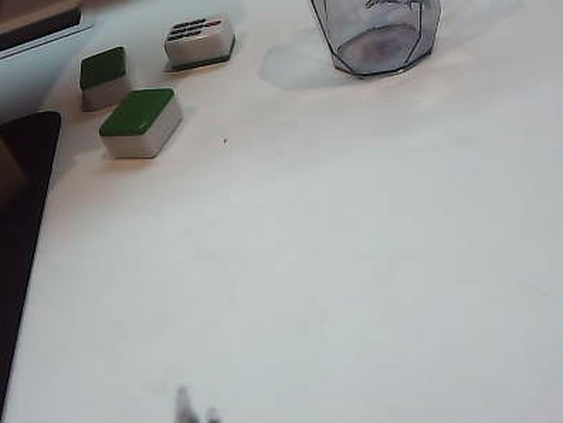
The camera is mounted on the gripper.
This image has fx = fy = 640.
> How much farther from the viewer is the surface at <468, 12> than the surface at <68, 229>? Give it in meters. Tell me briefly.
About 0.058 metres.
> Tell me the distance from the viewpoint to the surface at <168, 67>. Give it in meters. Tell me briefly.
Depth: 0.467 metres.
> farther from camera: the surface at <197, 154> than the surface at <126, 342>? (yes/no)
yes
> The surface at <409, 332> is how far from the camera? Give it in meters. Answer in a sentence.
The surface at <409, 332> sits about 0.241 metres away.
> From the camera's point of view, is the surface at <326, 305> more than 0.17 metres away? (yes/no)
yes
